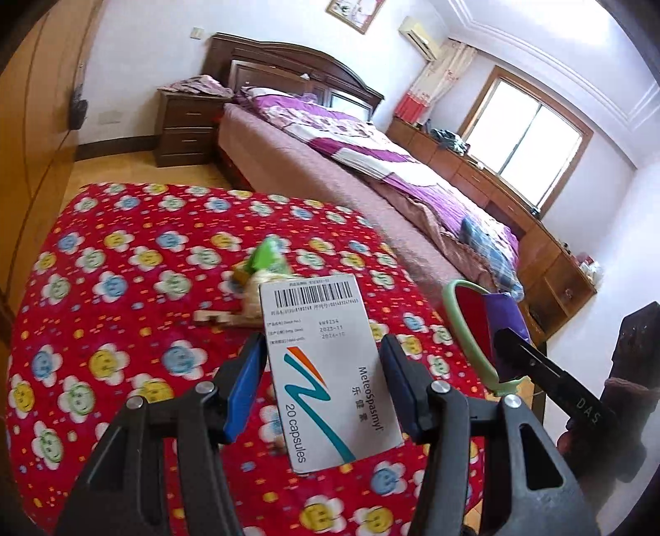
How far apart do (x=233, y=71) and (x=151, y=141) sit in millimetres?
792

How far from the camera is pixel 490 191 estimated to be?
2464 mm

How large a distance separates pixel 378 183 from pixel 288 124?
27.09 inches

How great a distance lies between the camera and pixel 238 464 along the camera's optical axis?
5.50 inches

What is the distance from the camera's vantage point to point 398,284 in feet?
1.298

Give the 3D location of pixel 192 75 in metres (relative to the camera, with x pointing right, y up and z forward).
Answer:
(-0.973, 1.385, 1.226)

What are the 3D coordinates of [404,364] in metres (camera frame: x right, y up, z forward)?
(0.029, -0.037, 0.091)

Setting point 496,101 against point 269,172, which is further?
point 496,101

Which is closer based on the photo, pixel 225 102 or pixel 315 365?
pixel 315 365

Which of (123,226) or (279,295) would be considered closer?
(279,295)

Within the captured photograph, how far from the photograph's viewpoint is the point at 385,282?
1.269ft

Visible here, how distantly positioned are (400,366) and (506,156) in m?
3.744

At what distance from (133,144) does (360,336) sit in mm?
2084

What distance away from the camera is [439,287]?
28.33 inches

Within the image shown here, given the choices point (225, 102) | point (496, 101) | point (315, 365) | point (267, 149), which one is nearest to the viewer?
point (315, 365)

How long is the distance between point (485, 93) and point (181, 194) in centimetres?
383.4

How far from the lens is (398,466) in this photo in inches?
7.12

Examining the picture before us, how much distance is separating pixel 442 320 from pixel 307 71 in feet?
7.715

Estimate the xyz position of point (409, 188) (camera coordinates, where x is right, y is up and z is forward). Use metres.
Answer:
(0.327, 0.326, 0.979)

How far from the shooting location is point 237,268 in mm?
270

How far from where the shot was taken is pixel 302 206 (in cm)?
46.1

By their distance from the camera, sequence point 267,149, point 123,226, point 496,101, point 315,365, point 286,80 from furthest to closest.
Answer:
point 496,101 > point 286,80 > point 267,149 > point 123,226 > point 315,365

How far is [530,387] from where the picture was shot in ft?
4.159
